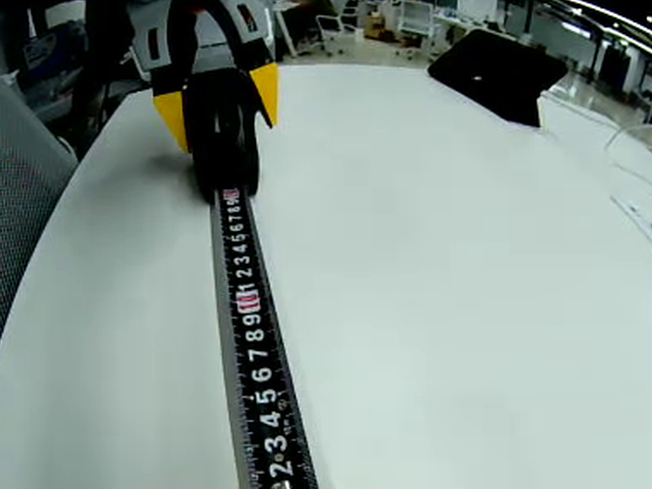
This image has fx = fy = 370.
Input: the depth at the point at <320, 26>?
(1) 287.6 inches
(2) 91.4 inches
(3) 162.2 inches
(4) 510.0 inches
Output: 3
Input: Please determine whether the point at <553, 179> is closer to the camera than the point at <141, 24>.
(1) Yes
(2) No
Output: 2
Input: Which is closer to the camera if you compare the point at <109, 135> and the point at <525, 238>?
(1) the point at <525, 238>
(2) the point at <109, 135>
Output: 1
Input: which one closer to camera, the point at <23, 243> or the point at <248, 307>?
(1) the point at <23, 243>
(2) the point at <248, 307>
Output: 2
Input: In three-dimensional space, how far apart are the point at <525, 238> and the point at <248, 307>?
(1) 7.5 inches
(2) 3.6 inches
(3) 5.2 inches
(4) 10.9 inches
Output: 1
